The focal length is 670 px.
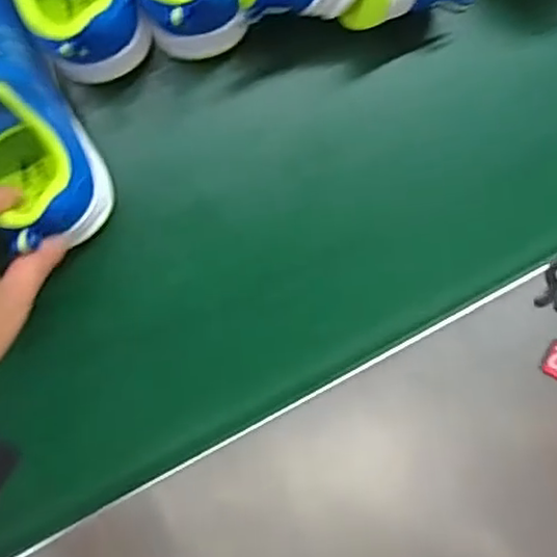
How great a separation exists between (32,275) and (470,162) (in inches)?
12.24

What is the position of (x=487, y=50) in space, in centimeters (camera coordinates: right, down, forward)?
(15.0, -16.4, 47.7)

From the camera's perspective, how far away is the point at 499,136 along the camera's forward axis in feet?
1.593

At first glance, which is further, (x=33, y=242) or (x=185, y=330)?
(x=185, y=330)

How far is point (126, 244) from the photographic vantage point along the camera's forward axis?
1.474 ft

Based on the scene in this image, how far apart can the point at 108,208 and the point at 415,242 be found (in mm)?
220

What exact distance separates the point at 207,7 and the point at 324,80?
4.24 inches

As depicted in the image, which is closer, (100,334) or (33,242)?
(33,242)

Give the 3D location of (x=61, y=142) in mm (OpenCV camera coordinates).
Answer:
(-128, -80, 390)

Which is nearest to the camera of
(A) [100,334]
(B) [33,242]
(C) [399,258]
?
(B) [33,242]

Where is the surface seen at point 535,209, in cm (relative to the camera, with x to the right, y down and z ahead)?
(18.8, -5.1, 49.3)

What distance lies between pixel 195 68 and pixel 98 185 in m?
0.107

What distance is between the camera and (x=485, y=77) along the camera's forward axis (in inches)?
18.88

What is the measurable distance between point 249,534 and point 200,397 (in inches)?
6.98

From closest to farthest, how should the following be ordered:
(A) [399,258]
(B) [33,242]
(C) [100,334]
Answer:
(B) [33,242] → (C) [100,334] → (A) [399,258]

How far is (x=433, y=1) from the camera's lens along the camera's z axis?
16.69 inches

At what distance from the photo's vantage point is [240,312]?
0.477m

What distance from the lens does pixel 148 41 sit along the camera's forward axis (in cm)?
43.3

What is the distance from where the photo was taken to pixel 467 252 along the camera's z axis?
498 mm

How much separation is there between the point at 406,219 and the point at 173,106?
186 millimetres

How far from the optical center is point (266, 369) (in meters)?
0.481

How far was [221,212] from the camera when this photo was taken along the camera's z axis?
46.6 cm
